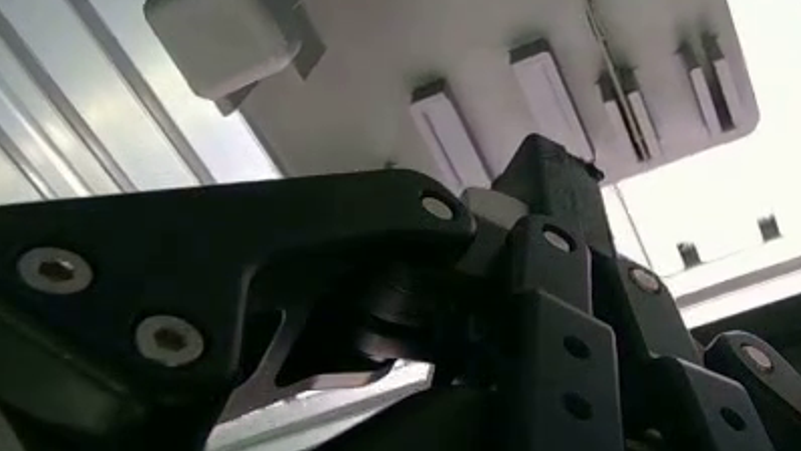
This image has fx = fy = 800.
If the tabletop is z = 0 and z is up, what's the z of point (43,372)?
0.281 metres

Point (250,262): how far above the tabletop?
0.260 metres

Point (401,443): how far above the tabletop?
0.275 metres

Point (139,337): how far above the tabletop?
0.277 metres

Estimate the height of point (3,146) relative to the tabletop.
0.000 metres

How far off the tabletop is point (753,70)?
0.000 metres

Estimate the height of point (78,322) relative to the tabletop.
0.277 metres

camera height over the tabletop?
0.332 metres

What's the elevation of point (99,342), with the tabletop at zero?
0.279 metres

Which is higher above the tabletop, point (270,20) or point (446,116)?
point (270,20)

